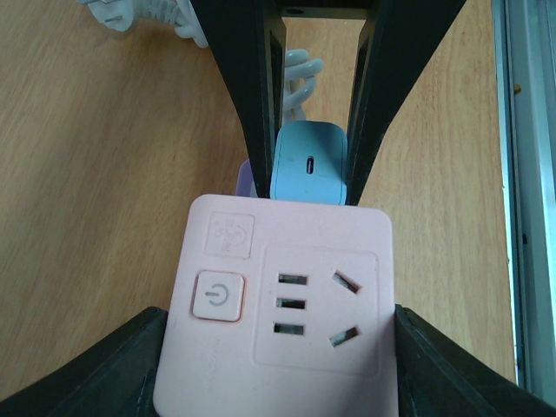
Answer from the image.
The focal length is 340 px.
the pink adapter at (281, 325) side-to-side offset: 0.1 centimetres to the right
